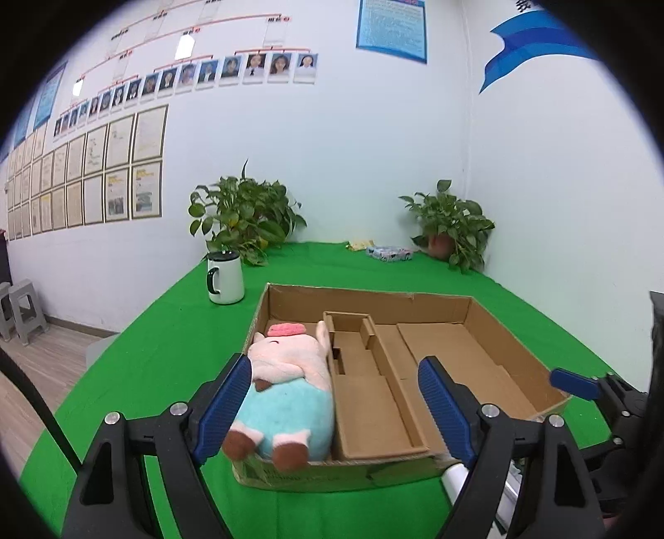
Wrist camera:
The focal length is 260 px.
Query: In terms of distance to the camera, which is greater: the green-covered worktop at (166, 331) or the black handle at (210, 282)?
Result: The black handle.
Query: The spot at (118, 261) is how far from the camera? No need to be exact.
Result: 1158 mm.
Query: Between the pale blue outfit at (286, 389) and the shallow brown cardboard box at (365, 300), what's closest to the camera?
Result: The pale blue outfit.
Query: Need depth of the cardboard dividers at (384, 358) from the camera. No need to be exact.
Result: 325 mm.
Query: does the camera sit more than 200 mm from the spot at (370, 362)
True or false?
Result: True.
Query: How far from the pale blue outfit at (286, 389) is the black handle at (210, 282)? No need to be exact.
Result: 388 mm.
